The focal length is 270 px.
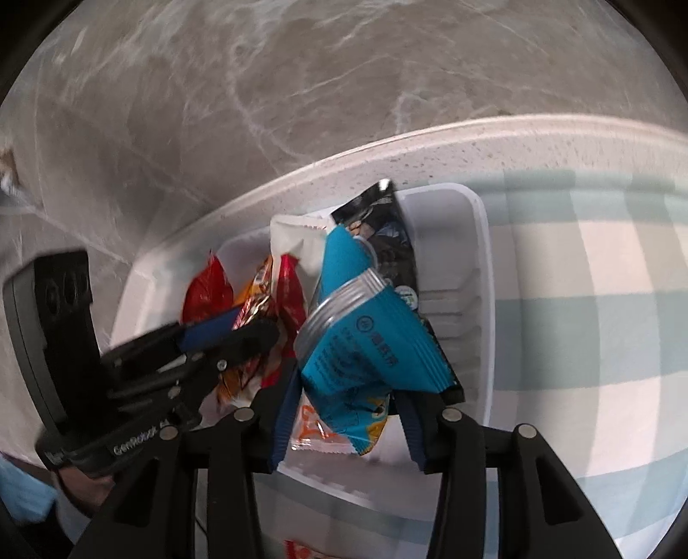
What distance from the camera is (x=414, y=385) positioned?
0.289 feet

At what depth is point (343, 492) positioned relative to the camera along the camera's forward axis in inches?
4.63

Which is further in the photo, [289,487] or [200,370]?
[289,487]

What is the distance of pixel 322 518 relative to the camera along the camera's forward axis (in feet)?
0.470

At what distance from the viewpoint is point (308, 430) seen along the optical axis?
0.154m

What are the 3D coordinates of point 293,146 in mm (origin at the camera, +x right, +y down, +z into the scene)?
(-40, -115, 175)

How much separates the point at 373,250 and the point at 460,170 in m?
0.083

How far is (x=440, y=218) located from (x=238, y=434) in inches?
6.63

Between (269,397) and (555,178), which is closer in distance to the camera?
(269,397)

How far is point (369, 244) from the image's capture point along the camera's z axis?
0.165m

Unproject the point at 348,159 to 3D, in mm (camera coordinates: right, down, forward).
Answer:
(2, -100, 172)

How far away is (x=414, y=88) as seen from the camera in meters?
0.114

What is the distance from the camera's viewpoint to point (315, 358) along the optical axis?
95mm

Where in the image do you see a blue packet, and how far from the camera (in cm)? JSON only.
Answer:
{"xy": [366, 344], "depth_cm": 8.8}

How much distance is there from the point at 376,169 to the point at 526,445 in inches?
7.04

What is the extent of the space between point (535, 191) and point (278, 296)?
0.656 ft

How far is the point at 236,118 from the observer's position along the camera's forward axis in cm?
14.7

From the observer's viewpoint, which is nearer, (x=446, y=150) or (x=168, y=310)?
(x=446, y=150)

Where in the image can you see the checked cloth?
[602,301]
